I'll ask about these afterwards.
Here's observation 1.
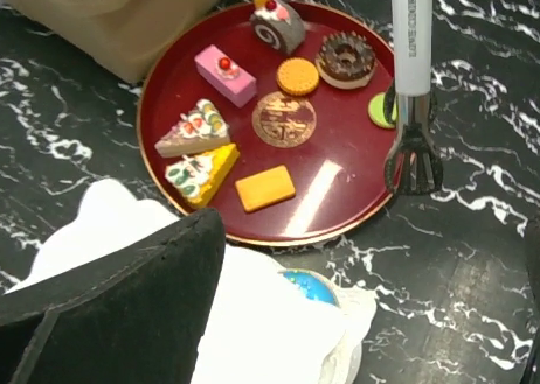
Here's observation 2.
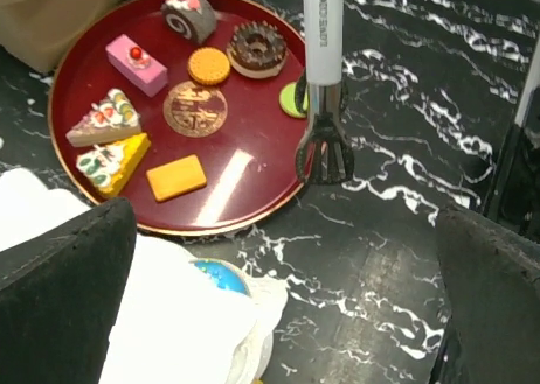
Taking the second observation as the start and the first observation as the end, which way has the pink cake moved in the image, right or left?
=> Right.
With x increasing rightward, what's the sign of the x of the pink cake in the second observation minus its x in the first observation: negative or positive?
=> Negative.
